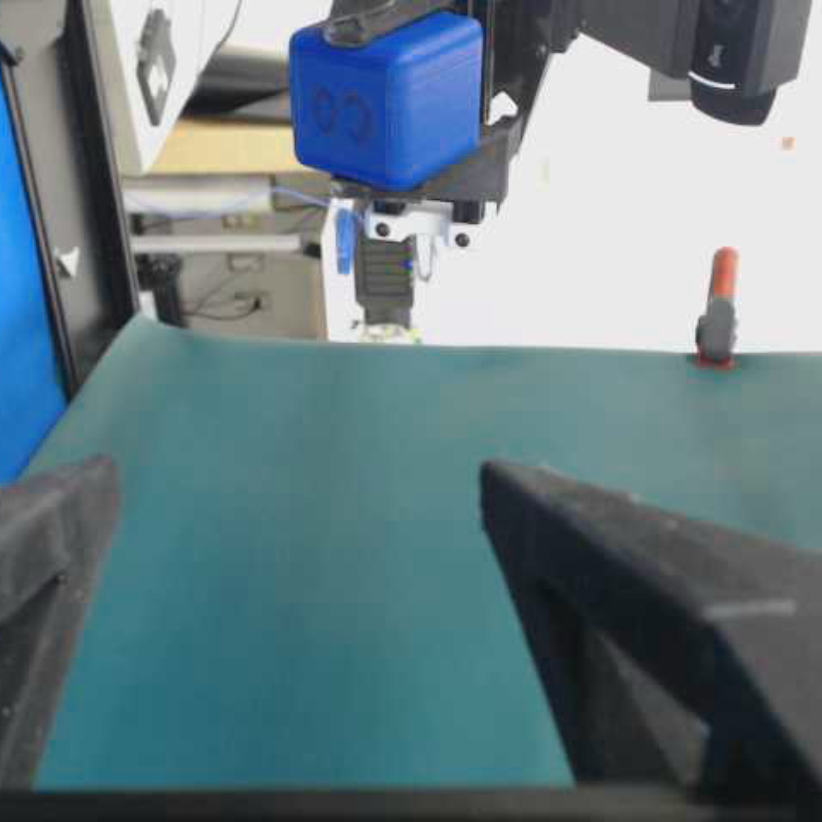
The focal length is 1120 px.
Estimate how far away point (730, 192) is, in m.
2.671
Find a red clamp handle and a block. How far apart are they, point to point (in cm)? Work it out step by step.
Red clamp handle: at (725, 273), depth ≈ 96.5 cm
Block: at (387, 95), depth ≈ 29.3 cm
Gap in the image plane ≈ 33.3 cm
Depth gap = 96.5 - 29.3 = 67.2 cm
Distance = sqrt(gap in the image plane^2 + depth gap^2) = sqrt(33.3^2 + 67.2^2) = 75.0 cm
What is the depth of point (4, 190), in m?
0.725
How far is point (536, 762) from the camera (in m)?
0.574
